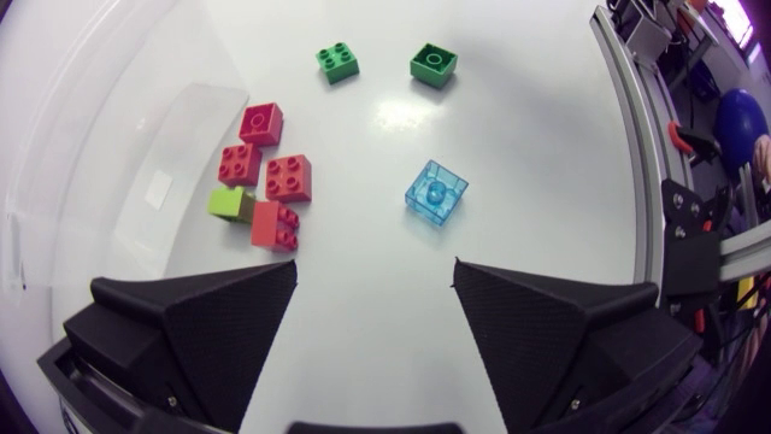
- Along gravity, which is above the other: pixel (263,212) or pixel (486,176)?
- Pixel (263,212).
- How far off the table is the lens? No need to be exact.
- About 19 centimeters.
